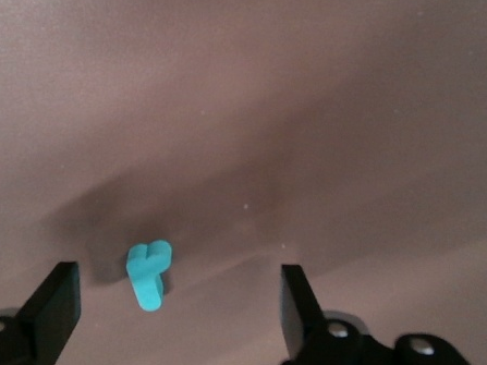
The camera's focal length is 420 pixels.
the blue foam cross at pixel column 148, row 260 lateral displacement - Left by 1.2 cm
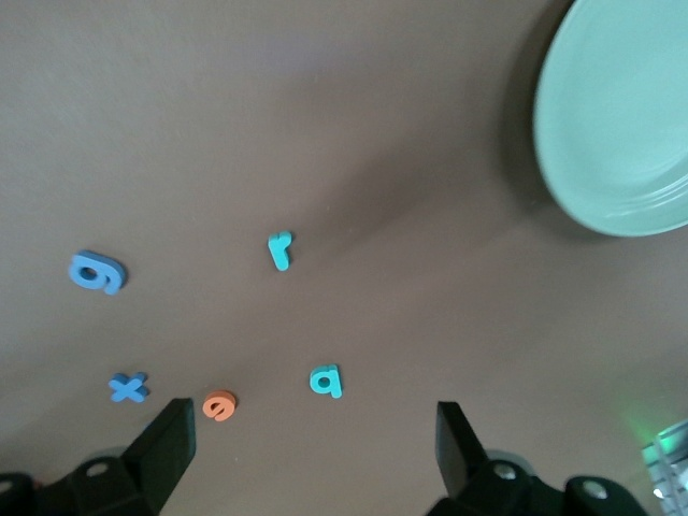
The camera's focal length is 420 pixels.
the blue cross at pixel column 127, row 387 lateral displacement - Left by 16.3 cm
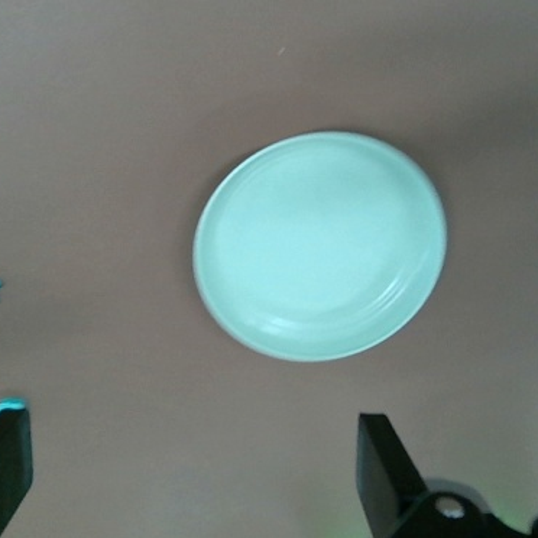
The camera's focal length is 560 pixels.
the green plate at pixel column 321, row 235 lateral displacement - Right by 8.4 cm
